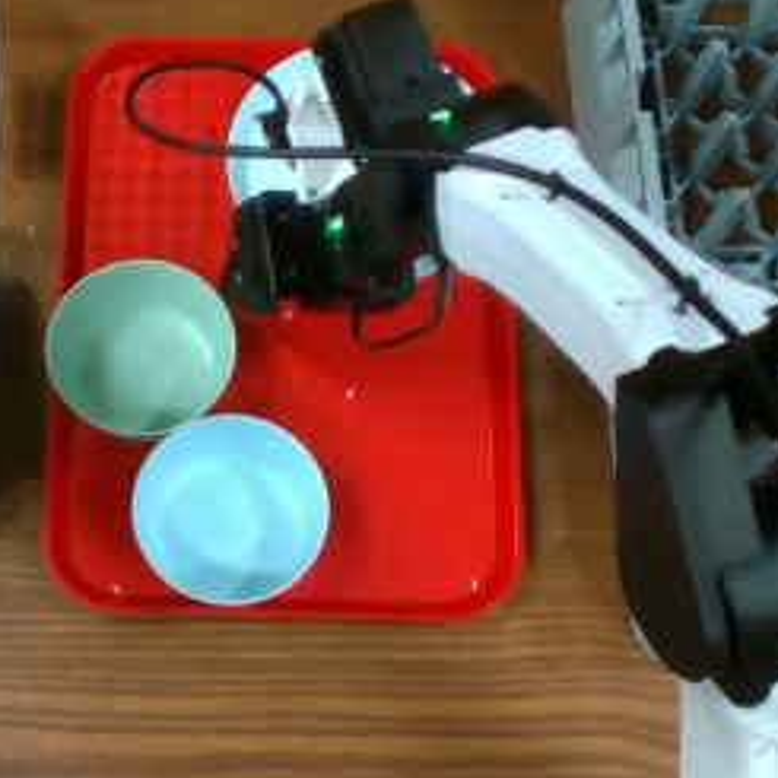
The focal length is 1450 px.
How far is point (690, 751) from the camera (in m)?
0.626
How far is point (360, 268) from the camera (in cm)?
80.7
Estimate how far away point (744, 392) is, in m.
0.538
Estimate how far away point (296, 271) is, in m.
0.827
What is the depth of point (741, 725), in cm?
56.1
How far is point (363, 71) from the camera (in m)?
0.745
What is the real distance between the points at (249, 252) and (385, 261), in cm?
9.0
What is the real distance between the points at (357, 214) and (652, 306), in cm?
26.6
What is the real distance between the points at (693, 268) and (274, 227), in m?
0.310
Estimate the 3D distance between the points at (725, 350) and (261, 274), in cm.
35.9
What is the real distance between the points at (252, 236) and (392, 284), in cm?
8.8
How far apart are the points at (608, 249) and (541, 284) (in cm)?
3.7
